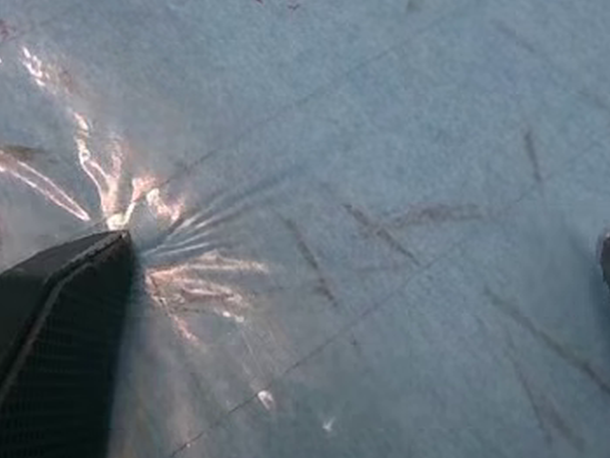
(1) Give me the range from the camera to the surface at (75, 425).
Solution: 7.9 centimeters
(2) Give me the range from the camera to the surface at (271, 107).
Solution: 11.6 centimeters
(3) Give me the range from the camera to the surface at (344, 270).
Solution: 10.7 centimeters
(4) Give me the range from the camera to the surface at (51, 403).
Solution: 7.3 centimeters
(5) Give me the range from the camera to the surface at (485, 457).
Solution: 10.0 centimeters
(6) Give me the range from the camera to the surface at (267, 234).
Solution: 10.7 centimeters
